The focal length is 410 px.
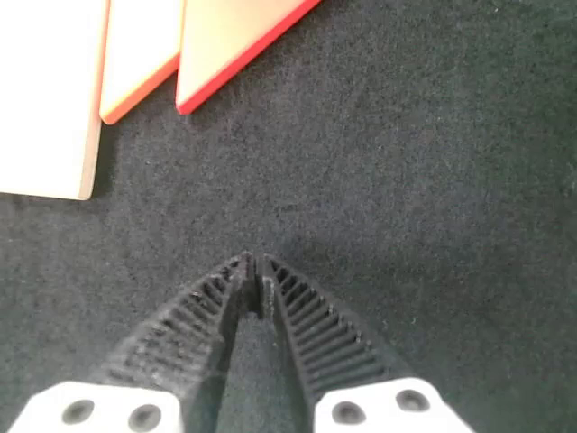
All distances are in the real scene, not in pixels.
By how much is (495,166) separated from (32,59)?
0.524 ft

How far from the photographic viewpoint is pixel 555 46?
0.139 meters

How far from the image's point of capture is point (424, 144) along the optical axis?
0.137 meters

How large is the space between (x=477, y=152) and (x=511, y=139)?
0.47 inches

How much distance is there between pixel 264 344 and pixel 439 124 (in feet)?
0.305

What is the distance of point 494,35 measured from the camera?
0.458 ft

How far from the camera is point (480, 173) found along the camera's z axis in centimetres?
13.5

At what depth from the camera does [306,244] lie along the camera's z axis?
13.5cm

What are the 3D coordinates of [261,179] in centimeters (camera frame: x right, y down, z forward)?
(-0.7, -1.1, 13.8)

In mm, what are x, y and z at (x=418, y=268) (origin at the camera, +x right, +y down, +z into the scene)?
(44, 19, 133)

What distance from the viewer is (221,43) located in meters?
0.139

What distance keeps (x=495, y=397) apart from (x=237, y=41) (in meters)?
0.143

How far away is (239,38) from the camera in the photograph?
0.139m

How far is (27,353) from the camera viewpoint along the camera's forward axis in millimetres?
135

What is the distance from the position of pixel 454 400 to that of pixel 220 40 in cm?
14.0

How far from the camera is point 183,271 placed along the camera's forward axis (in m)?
0.136

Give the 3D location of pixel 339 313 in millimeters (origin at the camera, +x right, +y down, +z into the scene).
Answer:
(13, 25, 99)

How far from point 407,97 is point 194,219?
0.082 metres
